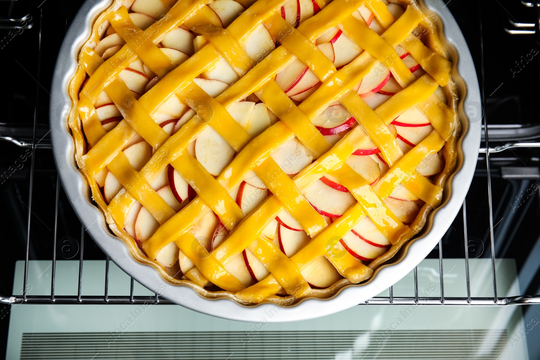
### Estimate, in the real 3D scene, the distance from the apple slice at (x=213, y=151) to the metal rack bar at (x=33, y=159). No need to be exact.
Approximately 166 mm.

### How much greater is the camera distance to the metal rack bar at (x=33, y=159) than to the spot at pixel (x=383, y=270)? No need to be exact.
Approximately 73 mm.

### distance from the spot at pixel (x=439, y=17) to the spot at pixel (x=395, y=249)? No need to be exact.
Approximately 167 mm.

### Which is farther away in this picture, the spot at pixel (x=439, y=17) or the spot at pixel (x=70, y=254)?
The spot at pixel (x=70, y=254).

### I'd like the distance from the camera to the apple slice at (x=213, y=151). No need to be exact.
Approximately 386 mm.

### Tell me the distance from the camera to the spot at pixel (x=395, y=249). No need to be exact.
Approximately 392 mm.

### Between the spot at pixel (x=70, y=254) and the spot at pixel (x=383, y=270), how far is it? No need to be exact.
Approximately 301 mm.

